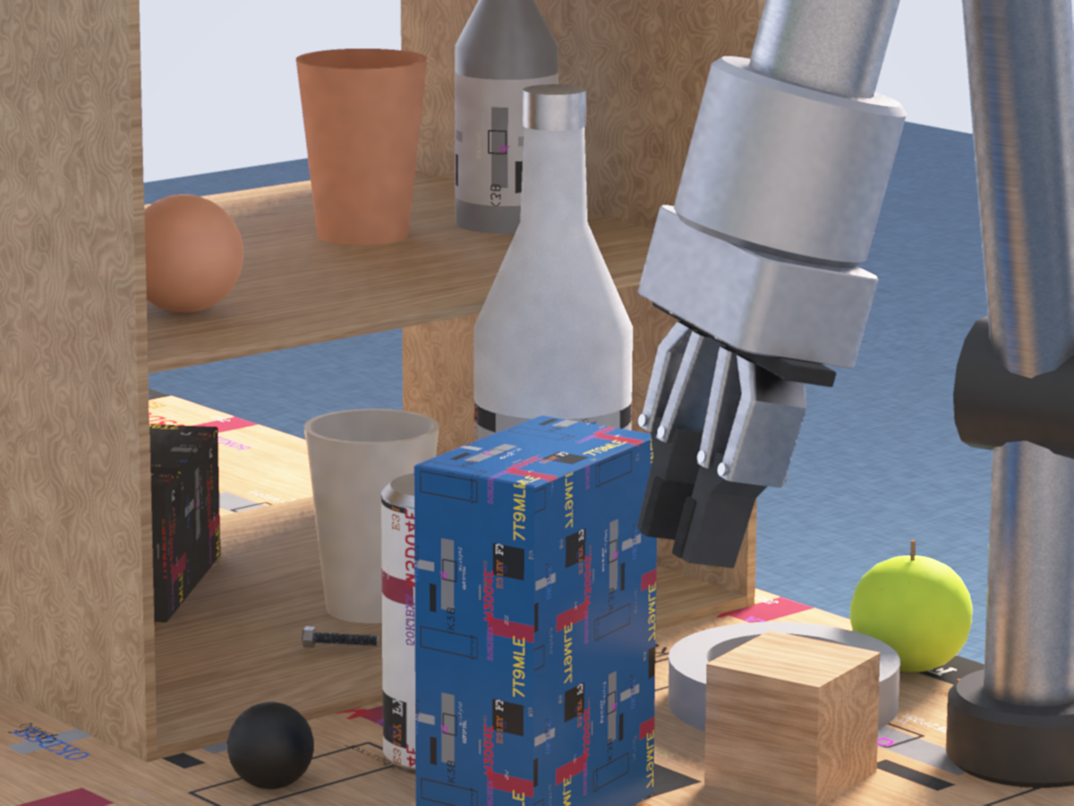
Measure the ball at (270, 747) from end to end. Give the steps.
Real span: about 3.9 cm
Endpoints: (270, 701), (270, 788)
Apparent span = 788 - 701 = 87 px
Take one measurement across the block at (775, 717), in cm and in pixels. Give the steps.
Real span: about 8.1 cm
Endpoints: (705, 715), (877, 720)
Apparent span = sqrt((877 - 705)^2 + (720 - 715)^2) = 172 px
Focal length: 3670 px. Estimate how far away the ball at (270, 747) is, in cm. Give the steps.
Distance = focal length * real span / apparent span = 3670 * 3.9 / 87 = 164.5 cm
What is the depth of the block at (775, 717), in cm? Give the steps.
Distance = focal length * real span / apparent span = 3670 * 8.1 / 172 = 172.8 cm
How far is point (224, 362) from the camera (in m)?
5.745
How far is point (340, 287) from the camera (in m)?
1.816
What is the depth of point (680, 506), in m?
1.364
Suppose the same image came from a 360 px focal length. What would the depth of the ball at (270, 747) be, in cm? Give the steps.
Distance = focal length * real span / apparent span = 360 * 3.9 / 87 = 16.1 cm
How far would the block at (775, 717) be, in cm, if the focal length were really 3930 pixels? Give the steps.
Distance = focal length * real span / apparent span = 3930 * 8.1 / 172 = 185.1 cm
